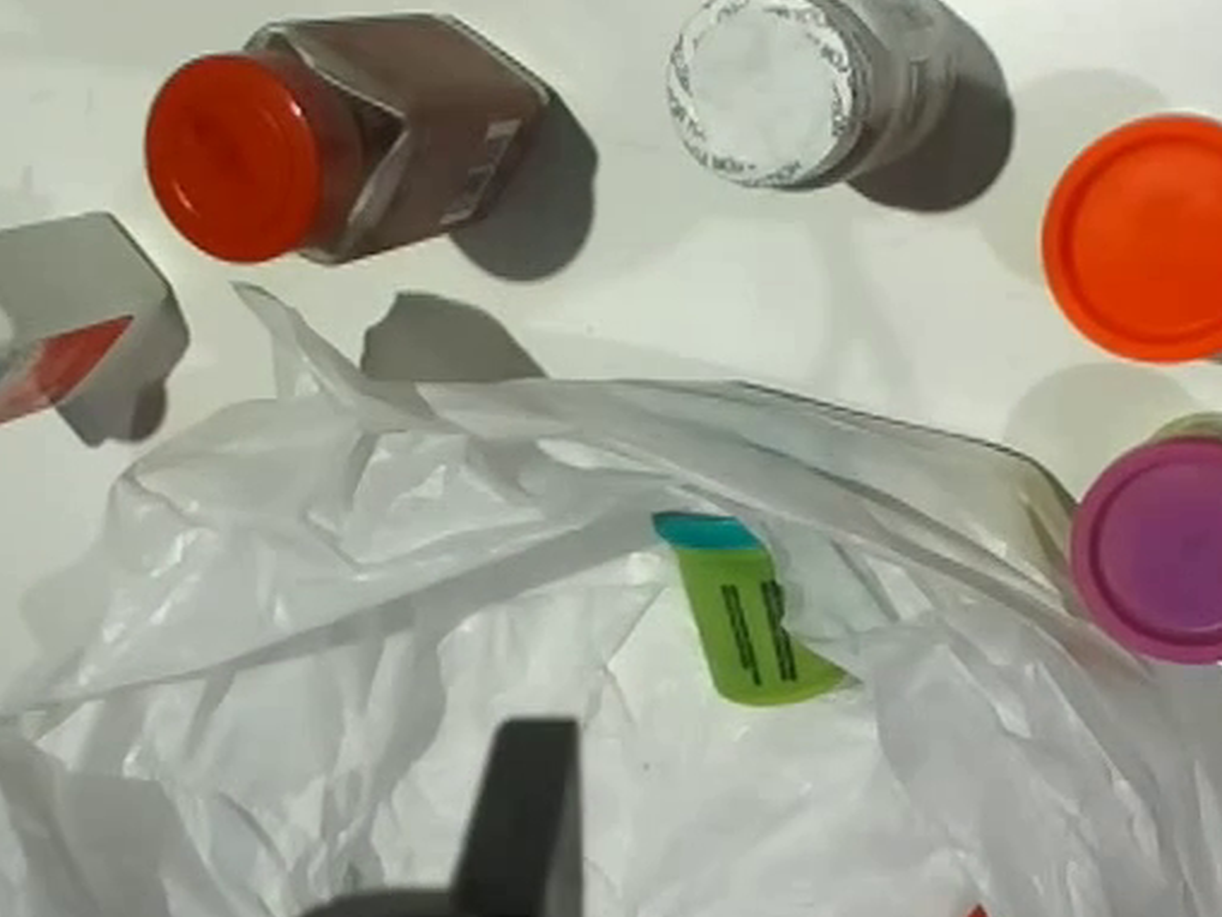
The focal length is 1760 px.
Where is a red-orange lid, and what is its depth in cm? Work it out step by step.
Position in the image: (231, 150)
Edges: (197, 58), (269, 257)
Span in the image = sqrt((269 - 197)^2 + (257 - 58)^2) = 212 px
Physical span ≈ 4.4 cm
Distance from the camera = focal length * physical span / span in the image = 1760 * 4.4 / 212 = 36.5 cm
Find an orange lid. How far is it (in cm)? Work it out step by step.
Position in the image: (1170, 214)
Edges: (1167, 116), (1167, 361)
Span in the image = 361 - 116 = 245 px
Physical span ≈ 5.1 cm
Distance from the camera = focal length * physical span / span in the image = 1760 * 5.1 / 245 = 36.6 cm
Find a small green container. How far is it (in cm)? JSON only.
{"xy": [767, 670], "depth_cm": 44.5}
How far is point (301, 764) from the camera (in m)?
0.51
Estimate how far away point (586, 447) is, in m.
0.41
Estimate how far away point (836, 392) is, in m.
0.46
